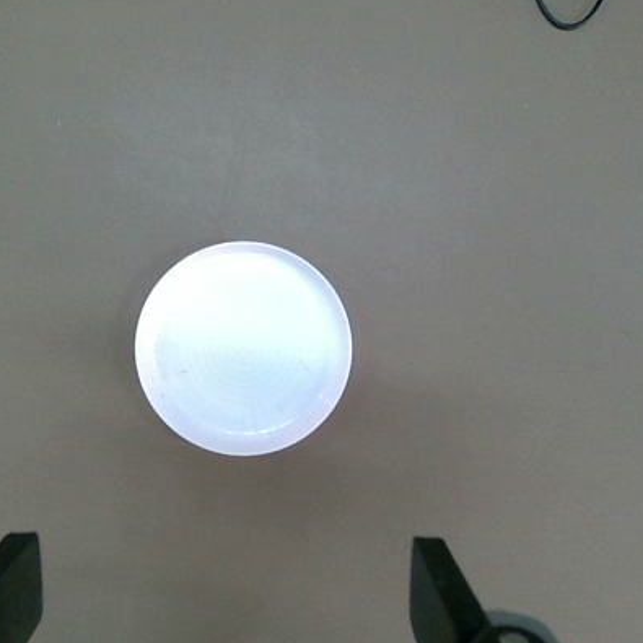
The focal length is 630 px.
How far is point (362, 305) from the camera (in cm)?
55.5
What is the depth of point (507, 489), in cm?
57.7
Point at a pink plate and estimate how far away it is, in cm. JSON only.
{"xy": [241, 349], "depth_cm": 55.5}
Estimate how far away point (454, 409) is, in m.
0.567
